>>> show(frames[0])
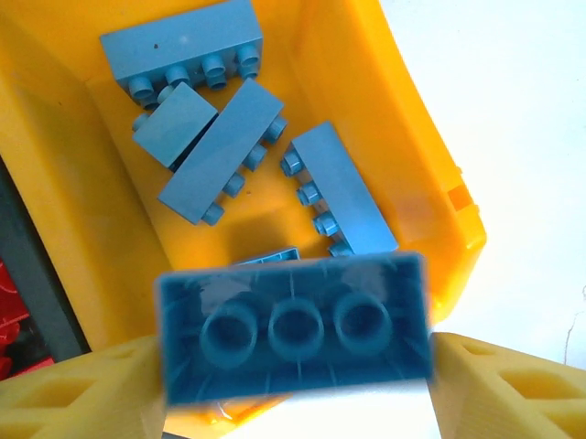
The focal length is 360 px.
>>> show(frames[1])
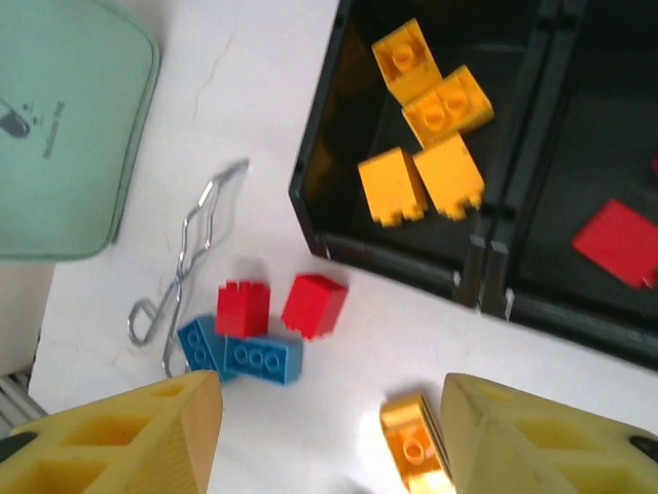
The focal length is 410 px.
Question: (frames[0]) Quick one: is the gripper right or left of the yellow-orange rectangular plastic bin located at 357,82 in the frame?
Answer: Left.

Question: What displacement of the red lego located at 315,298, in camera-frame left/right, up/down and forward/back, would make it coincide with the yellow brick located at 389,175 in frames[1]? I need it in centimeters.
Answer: 4.9 cm to the right, then 8.4 cm up, then 2.6 cm back.

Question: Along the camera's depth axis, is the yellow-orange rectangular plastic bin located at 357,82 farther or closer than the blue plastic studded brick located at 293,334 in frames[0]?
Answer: Farther.

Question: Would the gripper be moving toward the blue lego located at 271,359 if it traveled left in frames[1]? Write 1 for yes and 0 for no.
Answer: 1

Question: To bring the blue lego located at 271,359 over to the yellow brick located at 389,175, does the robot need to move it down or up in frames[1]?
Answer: Up.

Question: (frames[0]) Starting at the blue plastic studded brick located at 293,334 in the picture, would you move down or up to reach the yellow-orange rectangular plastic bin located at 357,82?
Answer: Up.

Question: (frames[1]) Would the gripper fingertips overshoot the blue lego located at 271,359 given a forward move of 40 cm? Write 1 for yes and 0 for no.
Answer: 1

